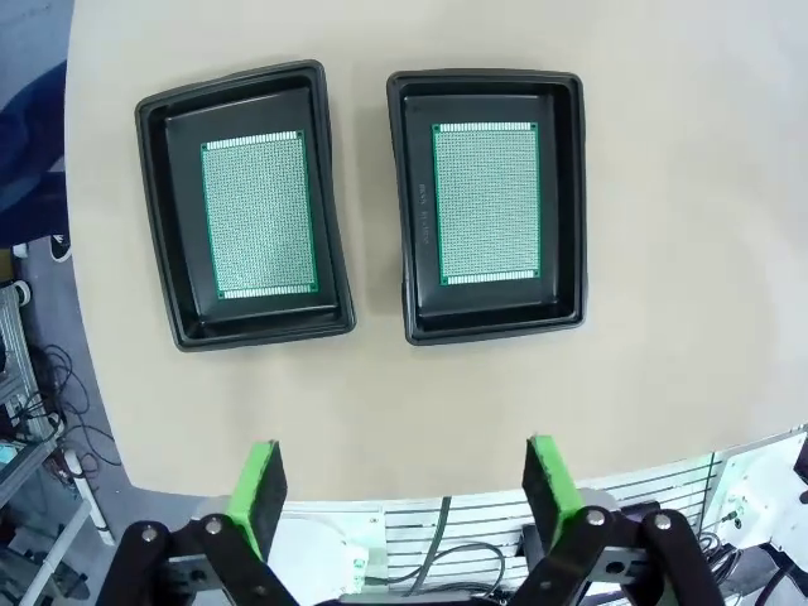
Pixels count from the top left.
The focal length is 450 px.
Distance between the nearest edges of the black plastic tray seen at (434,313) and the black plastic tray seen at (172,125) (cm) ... 3.5
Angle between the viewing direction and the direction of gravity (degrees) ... 17
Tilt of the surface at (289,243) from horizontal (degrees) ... 1
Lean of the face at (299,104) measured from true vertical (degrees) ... 86
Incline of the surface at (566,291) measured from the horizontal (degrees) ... 79
